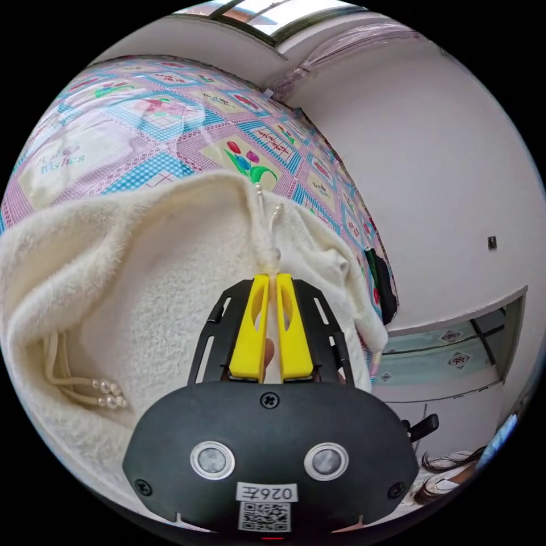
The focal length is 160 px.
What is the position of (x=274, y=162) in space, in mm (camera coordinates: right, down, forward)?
(-1, -327, 387)

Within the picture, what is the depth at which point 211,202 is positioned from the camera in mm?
205

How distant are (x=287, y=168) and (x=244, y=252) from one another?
37.0 cm

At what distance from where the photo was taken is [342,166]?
40.89 inches

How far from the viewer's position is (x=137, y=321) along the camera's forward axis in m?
0.12

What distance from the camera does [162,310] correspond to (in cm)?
13.7

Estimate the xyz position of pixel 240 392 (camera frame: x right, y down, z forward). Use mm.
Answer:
(-12, 41, 48)

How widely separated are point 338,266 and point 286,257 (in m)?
0.14

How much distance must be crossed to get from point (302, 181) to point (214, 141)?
30.9 cm

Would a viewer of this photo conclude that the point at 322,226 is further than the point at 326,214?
No

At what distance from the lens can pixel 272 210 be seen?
26.9 centimetres

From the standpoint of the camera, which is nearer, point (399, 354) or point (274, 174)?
point (274, 174)

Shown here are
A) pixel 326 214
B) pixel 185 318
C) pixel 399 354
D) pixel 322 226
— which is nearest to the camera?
pixel 185 318

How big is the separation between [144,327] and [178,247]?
0.10m

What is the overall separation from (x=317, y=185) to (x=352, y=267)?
392mm

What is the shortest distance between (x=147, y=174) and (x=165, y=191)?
0.10 metres

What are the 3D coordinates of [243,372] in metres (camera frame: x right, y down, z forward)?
(-0.014, 0.040, 0.061)

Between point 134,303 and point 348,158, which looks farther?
point 348,158

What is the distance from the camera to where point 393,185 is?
0.83 m

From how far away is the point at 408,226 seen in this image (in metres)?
0.86

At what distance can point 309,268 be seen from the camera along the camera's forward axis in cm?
29.1

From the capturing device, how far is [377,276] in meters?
0.72

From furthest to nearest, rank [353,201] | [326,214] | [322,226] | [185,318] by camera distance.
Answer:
[353,201], [326,214], [322,226], [185,318]
